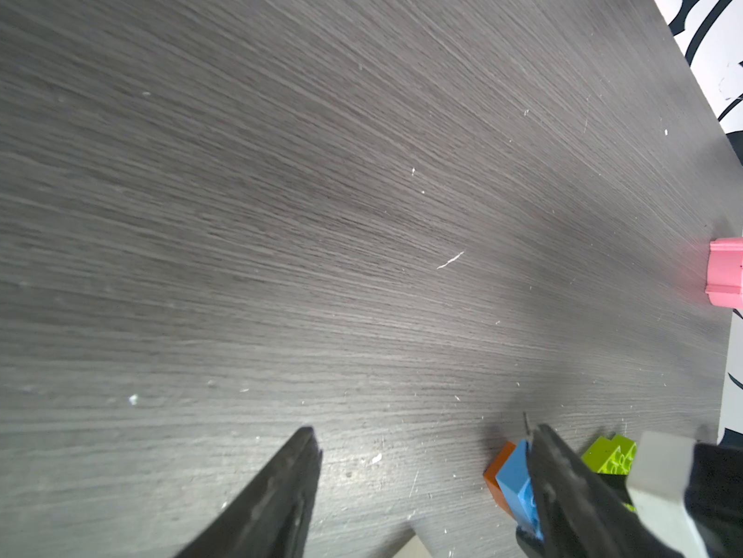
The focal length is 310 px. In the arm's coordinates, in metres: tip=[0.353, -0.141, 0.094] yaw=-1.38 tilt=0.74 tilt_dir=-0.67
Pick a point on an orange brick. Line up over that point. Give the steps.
Orange brick: at (488, 479)
Spot straight below the gripper: (331, 373)
Error right in the picture ≈ 0.109 m
Error up in the picture ≈ -0.089 m
Picture right, in the arm's axes = (cos(yaw), sin(yaw)) = (cos(-1.38), sin(-1.38)) = (0.190, -0.982)
Picture up, in the arm's axes = (-sin(yaw), cos(yaw)) = (0.982, 0.190)
Move = error right * picture right + error up * picture up = 0.109 * (0.190, -0.982) + (-0.089) * (0.982, 0.190) = (-0.067, -0.124) m
New position = tip + move = (0.353, -0.141) + (-0.067, -0.124) = (0.286, -0.265) m
Length of the move = sqrt((-0.067)^2 + (-0.124)^2) = 0.141 m
Lined up to begin with (within 0.02 m)? 0.141 >= 0.02, so no
